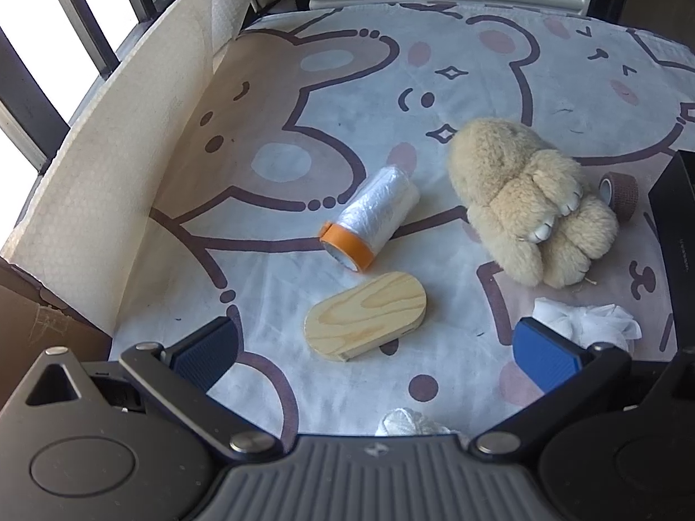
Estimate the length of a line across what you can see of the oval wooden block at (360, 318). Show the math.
Real span ≈ 9.0 cm
Edge pixels: (307, 343), (425, 290)
Apparent span = sqrt((425 - 307)^2 + (343 - 290)^2) = 129 px
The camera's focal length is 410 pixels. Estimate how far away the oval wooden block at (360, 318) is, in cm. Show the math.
Depth = focal length * real span / apparent span = 410 * 9.0 / 129 = 28.6 cm
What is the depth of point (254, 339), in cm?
29.5
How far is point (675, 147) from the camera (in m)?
0.332
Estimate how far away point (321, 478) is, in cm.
4.9
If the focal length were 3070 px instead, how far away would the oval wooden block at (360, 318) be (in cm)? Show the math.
Depth = focal length * real span / apparent span = 3070 * 9.0 / 129 = 214.2 cm
